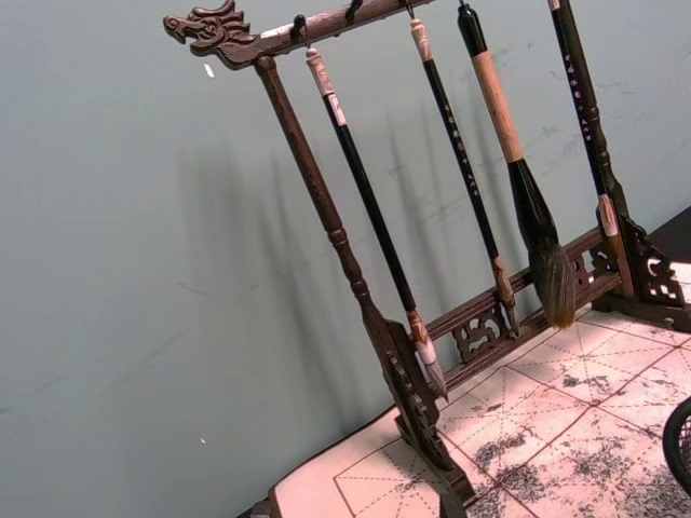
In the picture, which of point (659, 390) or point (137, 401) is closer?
point (659, 390)

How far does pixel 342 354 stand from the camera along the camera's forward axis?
16.35 inches

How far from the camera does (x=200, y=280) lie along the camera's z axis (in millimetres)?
361

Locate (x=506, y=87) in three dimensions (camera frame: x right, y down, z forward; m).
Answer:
(0.161, -0.166, 0.426)

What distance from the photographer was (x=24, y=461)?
0.340 m

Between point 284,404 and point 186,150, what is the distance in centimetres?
24.5

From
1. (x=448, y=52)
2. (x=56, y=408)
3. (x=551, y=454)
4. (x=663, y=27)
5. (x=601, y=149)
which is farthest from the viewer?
(x=663, y=27)

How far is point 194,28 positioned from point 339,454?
1.042 ft

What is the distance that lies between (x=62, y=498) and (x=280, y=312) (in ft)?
0.778

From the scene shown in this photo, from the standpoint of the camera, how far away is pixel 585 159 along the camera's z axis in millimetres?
467

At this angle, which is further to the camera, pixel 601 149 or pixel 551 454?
pixel 601 149

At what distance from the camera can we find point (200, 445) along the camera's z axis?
0.385m

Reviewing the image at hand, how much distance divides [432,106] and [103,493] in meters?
0.455

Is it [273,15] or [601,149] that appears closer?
[601,149]

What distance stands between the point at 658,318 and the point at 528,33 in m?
0.294

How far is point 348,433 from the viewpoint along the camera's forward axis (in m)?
0.427

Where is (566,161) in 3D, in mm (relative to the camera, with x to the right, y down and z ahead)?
(240, -100, 464)

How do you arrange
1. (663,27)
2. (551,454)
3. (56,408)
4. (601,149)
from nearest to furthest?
1. (551,454)
2. (601,149)
3. (56,408)
4. (663,27)

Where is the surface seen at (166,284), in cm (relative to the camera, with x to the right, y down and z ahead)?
(-15.0, 2.6, 35.3)

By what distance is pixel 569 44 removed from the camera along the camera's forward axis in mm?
287

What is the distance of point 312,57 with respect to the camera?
10.45 inches

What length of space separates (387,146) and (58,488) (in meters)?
0.408

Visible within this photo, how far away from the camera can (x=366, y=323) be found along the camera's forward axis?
28.1 cm
